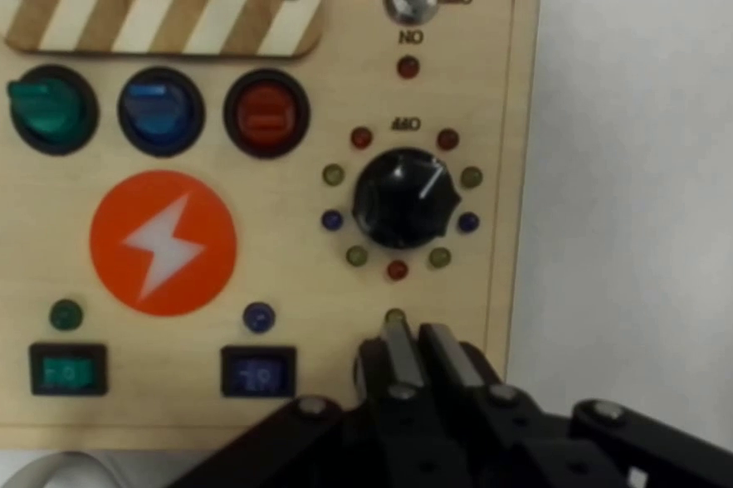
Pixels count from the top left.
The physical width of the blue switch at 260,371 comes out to 0.8 in.
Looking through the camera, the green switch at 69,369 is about 6.7 in away.
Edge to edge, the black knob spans 1.0 in.
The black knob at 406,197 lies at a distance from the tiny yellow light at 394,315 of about 1.3 in.
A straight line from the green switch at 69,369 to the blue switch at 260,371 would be 2.1 in long.
